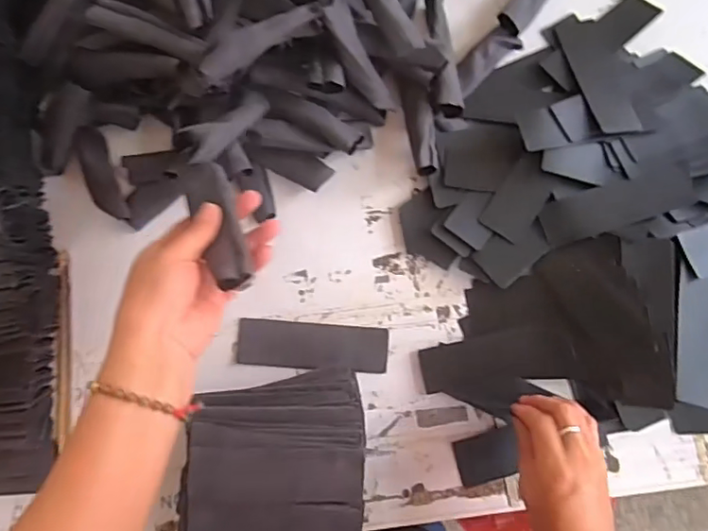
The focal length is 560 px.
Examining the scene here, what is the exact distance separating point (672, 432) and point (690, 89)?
14.26 inches

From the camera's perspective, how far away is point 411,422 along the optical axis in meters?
0.581

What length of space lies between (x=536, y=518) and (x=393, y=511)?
151 mm

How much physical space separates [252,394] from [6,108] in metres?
0.363

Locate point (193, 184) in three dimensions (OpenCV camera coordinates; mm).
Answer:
(-137, -70, 476)

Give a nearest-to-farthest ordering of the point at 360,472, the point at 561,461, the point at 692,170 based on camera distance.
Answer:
the point at 561,461 → the point at 360,472 → the point at 692,170

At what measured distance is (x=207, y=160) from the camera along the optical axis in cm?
46.4

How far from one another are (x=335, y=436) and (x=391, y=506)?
11.2cm

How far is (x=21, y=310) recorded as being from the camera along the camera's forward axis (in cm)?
52.2

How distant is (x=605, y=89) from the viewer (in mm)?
583

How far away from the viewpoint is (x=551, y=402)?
1.633ft

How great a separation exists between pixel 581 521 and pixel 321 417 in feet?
0.738

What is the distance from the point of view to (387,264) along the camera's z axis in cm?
59.5

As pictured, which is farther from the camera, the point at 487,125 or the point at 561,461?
the point at 487,125

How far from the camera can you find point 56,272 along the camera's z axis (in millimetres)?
596

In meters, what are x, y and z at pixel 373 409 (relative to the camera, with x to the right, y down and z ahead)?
(0.021, 0.143, 0.581)

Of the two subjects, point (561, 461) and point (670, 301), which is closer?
point (561, 461)

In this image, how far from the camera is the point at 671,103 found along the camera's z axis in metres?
0.584

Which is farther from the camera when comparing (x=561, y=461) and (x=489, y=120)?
(x=489, y=120)

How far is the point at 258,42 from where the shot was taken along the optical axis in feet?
1.552

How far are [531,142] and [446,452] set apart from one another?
322 millimetres

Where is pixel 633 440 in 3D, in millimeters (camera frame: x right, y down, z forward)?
(278, 171, 574)

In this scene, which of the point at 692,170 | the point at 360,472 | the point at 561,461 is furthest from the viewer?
the point at 692,170
